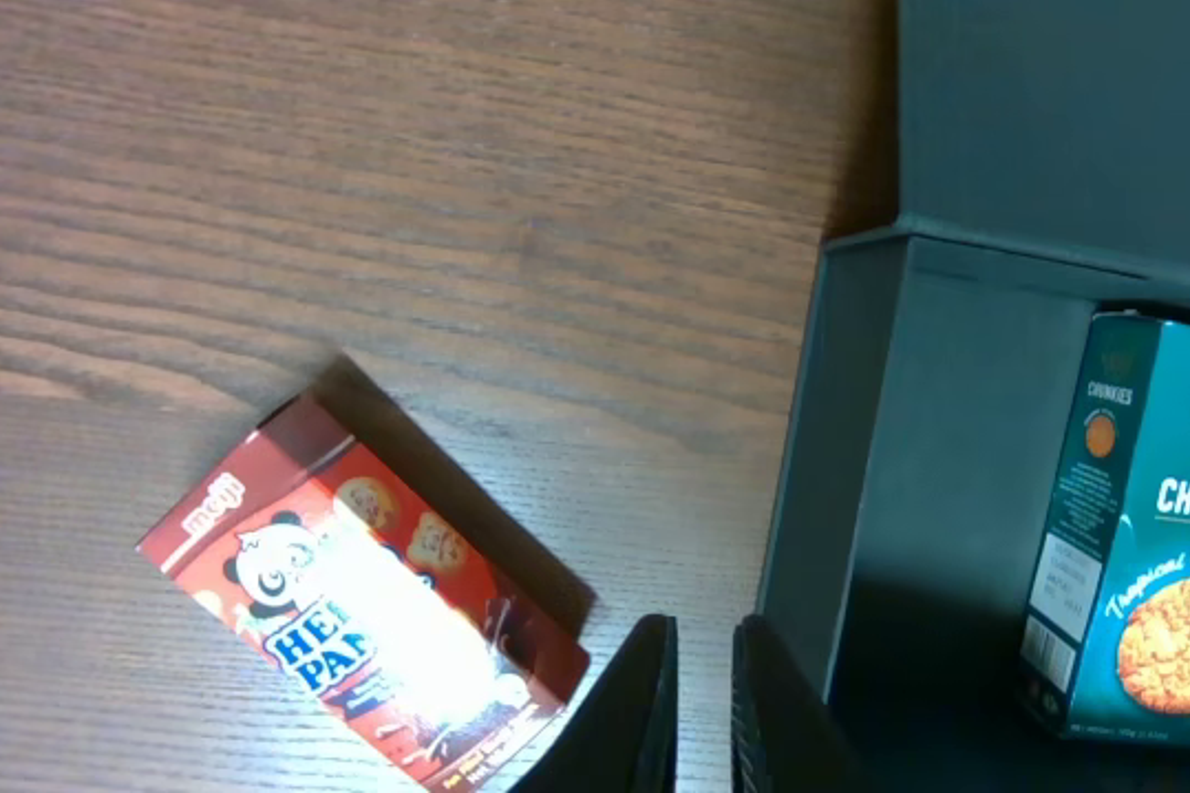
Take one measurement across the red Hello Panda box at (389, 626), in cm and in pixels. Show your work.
True span: about 13.8 cm
Edges: (218, 467), (519, 747)
Span in the image = sqrt((519 - 218)^2 + (747 - 467)^2) = 411 px
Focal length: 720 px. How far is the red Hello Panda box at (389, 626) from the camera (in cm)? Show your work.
Depth = focal length * true span / span in the image = 720 * 13.8 / 411 = 24.2 cm
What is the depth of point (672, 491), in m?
0.288
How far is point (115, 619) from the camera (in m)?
0.272
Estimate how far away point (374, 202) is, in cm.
26.0
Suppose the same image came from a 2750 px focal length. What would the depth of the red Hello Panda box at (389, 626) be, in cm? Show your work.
Depth = focal length * true span / span in the image = 2750 * 13.8 / 411 = 92.3 cm
